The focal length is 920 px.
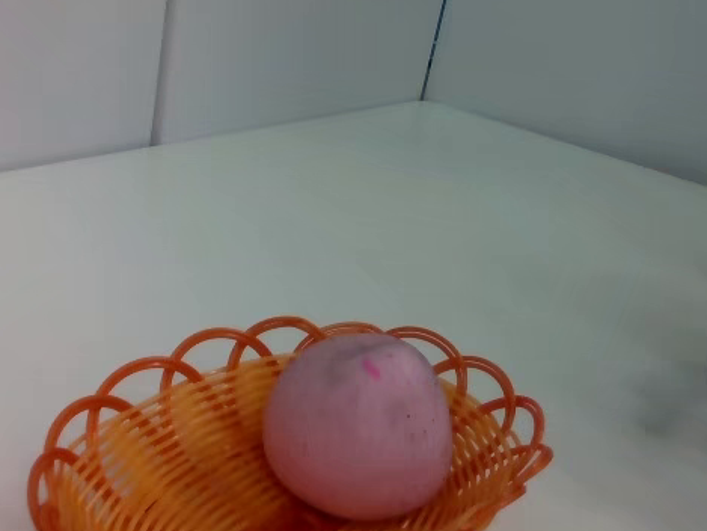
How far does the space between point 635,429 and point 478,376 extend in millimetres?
69

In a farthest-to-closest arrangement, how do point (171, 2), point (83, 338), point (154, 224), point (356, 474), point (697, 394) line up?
point (171, 2), point (154, 224), point (697, 394), point (83, 338), point (356, 474)

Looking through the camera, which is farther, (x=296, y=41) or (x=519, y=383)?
(x=296, y=41)

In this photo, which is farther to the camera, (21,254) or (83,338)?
(21,254)

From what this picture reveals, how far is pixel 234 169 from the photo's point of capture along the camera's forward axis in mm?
616

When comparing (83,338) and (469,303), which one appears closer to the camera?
(83,338)

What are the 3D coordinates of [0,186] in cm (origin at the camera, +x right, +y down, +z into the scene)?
(-19.7, -4.4, 51.4)

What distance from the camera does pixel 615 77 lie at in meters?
0.822

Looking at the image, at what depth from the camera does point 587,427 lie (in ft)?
1.280

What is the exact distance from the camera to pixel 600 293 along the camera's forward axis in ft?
1.741

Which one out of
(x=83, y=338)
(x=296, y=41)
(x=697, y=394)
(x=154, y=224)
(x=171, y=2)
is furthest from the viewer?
(x=296, y=41)

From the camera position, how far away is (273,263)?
487 millimetres

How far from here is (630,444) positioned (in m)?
0.385

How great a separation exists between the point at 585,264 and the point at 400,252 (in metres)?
0.122

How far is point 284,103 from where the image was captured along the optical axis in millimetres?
724

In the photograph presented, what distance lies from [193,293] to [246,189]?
0.159 m

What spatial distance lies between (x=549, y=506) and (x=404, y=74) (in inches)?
23.43

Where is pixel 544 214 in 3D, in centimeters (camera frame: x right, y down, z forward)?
(13.4, -3.6, 64.6)

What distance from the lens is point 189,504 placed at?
286 mm

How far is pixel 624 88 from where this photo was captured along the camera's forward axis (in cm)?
82.2

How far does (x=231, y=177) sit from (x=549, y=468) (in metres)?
0.318

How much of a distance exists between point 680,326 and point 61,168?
37.0 centimetres

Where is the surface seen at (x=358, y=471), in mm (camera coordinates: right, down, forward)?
(1, 63, 282)
